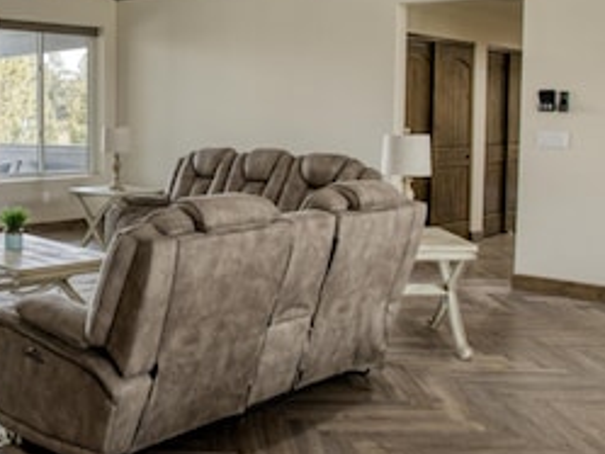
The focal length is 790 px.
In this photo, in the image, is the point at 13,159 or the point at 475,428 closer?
the point at 475,428

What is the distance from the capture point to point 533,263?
6608 millimetres

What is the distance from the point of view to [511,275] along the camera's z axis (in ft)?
23.0

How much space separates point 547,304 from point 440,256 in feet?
5.90

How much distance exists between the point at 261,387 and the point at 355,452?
43 cm

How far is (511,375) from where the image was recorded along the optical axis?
14.6 feet

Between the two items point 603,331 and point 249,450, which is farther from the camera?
point 603,331

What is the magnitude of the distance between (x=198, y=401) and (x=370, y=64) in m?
4.79

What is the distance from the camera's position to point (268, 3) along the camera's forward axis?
306 inches

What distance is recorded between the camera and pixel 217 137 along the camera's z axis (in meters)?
8.33

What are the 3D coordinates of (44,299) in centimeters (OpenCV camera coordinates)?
(-96, 28, 287)

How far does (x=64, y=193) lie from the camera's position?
8800 millimetres

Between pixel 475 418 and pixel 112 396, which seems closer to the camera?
pixel 112 396

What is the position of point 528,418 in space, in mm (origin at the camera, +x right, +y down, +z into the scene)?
(933, 821, 3837)

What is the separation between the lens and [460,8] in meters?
8.23

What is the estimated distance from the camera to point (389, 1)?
6.99 metres

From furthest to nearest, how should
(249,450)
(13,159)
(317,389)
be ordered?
(13,159)
(317,389)
(249,450)

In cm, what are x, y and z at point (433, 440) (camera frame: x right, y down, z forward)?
(50, 86, 350)

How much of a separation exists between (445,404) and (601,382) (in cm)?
95

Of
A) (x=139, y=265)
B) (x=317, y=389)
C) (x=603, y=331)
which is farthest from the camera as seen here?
(x=603, y=331)

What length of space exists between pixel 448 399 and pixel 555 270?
9.29 feet

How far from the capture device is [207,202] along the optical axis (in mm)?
2762

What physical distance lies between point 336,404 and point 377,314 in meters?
0.46
